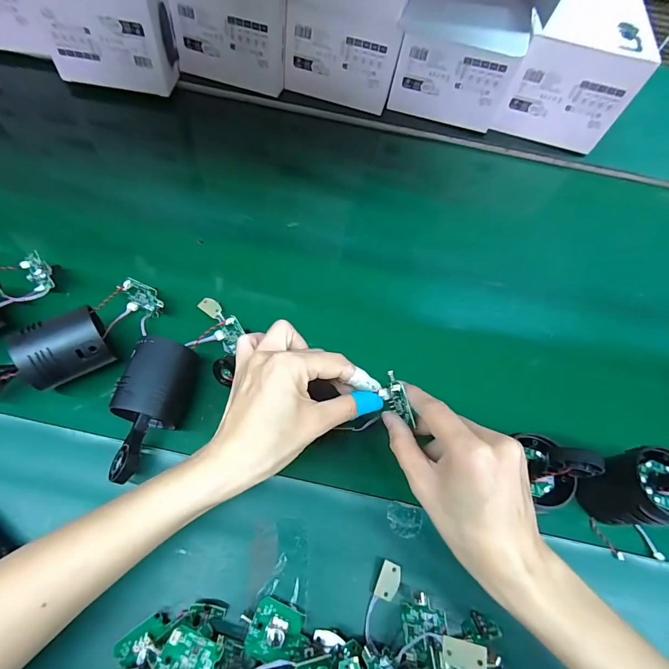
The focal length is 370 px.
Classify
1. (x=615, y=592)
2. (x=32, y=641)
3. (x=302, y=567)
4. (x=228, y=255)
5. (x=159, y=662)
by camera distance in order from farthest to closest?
1. (x=228, y=255)
2. (x=615, y=592)
3. (x=302, y=567)
4. (x=159, y=662)
5. (x=32, y=641)

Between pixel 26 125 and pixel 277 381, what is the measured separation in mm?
717

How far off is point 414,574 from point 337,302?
704 mm

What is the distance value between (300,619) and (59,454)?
284 mm

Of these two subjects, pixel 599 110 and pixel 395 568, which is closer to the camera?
pixel 395 568

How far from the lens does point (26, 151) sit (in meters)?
0.64

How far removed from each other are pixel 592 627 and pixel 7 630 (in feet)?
0.98

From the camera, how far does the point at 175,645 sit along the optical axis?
0.687 feet

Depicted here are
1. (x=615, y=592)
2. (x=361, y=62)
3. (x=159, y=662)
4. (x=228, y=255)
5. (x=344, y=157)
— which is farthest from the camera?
(x=228, y=255)

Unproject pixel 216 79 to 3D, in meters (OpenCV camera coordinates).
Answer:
(-0.173, -0.365, 0.535)

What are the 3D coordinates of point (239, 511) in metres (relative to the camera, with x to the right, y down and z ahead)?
(-0.081, 0.148, 0.290)

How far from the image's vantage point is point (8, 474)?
0.32 meters

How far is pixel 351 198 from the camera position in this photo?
73.6 cm

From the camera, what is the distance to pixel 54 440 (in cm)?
33.7

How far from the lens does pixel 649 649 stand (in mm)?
208

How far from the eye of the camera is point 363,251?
0.86 m

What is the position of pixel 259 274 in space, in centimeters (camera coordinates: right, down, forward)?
(-18.6, -14.2, 87.9)

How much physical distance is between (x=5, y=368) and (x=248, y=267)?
0.61 m

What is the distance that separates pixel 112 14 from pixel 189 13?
9.5 cm

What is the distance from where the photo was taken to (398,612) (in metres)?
0.27

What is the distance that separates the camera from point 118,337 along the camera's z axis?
346 millimetres

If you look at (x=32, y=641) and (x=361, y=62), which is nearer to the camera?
(x=32, y=641)

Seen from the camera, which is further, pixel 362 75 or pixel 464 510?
pixel 362 75
